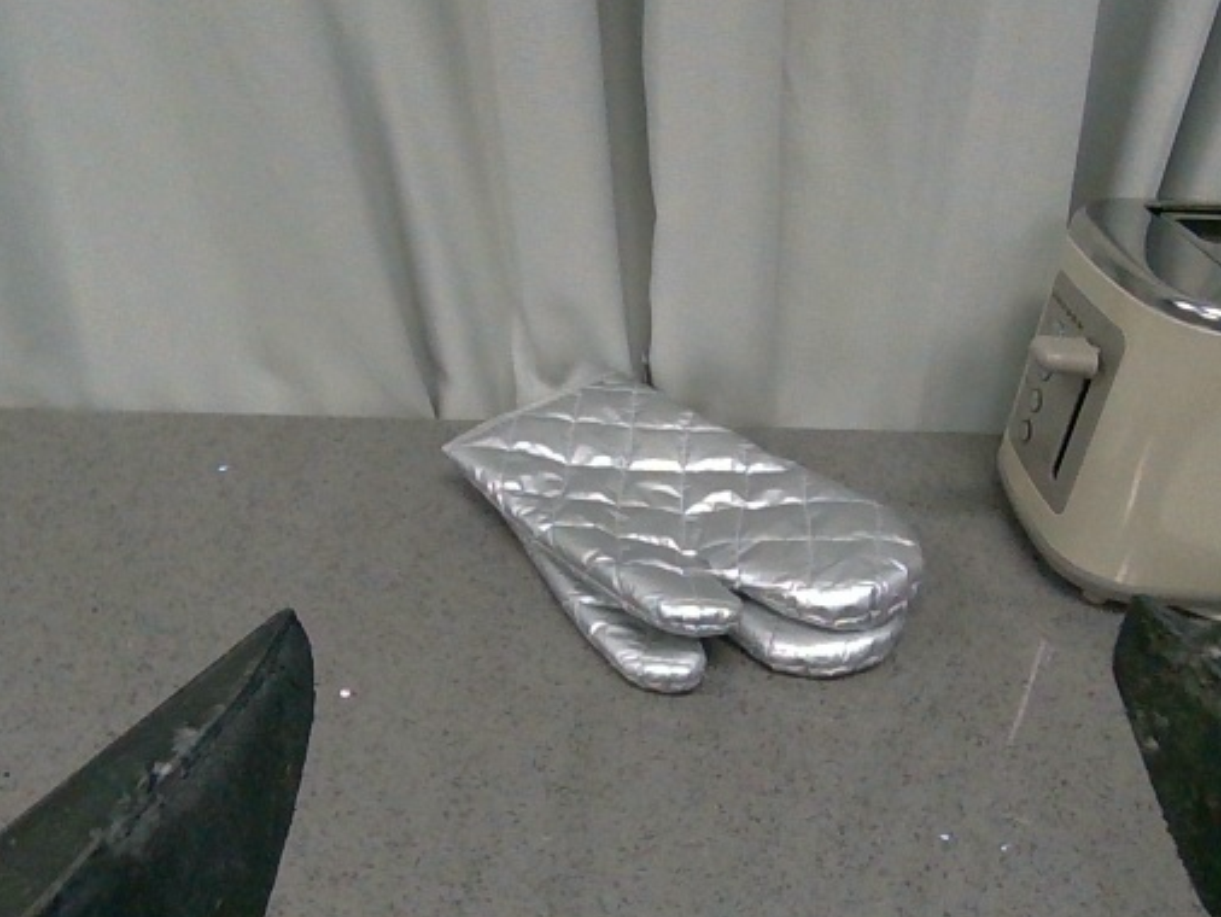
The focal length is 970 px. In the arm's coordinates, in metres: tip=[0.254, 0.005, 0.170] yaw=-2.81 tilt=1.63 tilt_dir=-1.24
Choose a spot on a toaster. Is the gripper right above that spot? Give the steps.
Toaster: pixel (1195, 440)
Where the gripper would land: below the image
Offset right in the image ≈ 0.275 m
Offset up in the image ≈ 0.328 m
Image right, in the arm's axes = (cos(yaw), sin(yaw)) = (cos(-2.81), sin(-2.81)) = (-0.946, -0.326)
Image up, in the arm's axes = (-sin(yaw), cos(yaw)) = (0.326, -0.946)
Move = offset right · image right + offset up · image up = 0.275 · (-0.946, -0.326) + 0.328 · (0.326, -0.946) = (-0.153, -0.400) m
Goal = tip + move = (0.254, 0.005) + (-0.153, -0.400) = (0.101, -0.395) m
Distance to move = √((-0.153)² + (-0.400)²) = 0.428 m
Lined up (within 0.02 m)? 0.428 ≥ 0.02, so no
